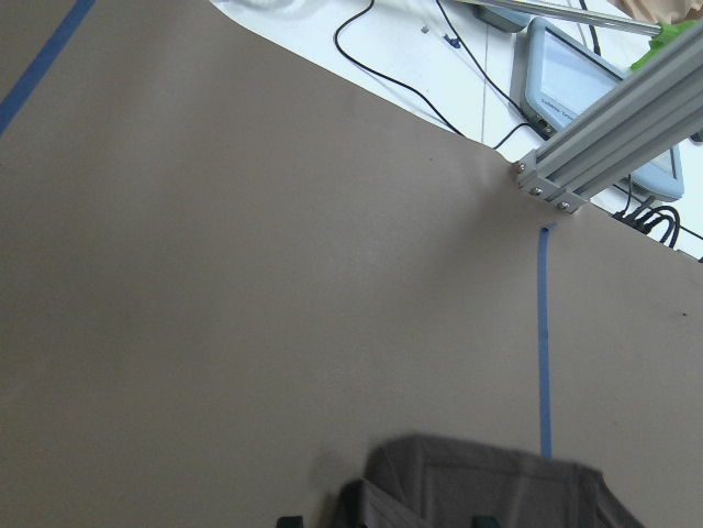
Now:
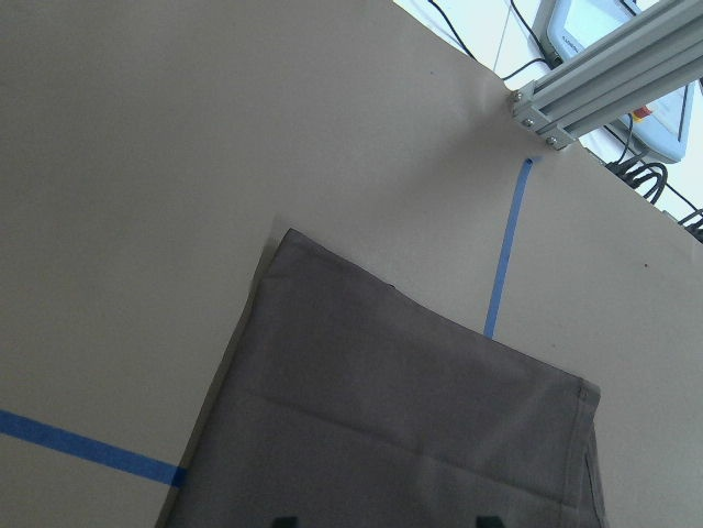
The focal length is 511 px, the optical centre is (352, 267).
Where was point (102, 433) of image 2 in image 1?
out of view
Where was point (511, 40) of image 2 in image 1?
[492, 110]
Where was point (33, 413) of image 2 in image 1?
out of view
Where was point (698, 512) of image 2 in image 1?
out of view
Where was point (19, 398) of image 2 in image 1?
out of view
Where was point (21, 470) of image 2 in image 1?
out of view
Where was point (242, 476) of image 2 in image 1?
out of view
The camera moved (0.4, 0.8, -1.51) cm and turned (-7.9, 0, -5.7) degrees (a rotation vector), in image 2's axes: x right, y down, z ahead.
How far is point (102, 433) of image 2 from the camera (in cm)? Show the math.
Same point in image 1: out of view, so can't triangulate
Depth by eye ~ 27.1 cm
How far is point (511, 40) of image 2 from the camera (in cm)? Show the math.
Same point in image 1: (492, 110)
Lens distortion: small
Corrected for the turn = (492, 110) rotated by (7.9, 0, 5.7) degrees = (519, 45)
Disparity in x = 519 - 511 = 8 px, too small to triangulate
Depth by eye ~ 67.7 cm
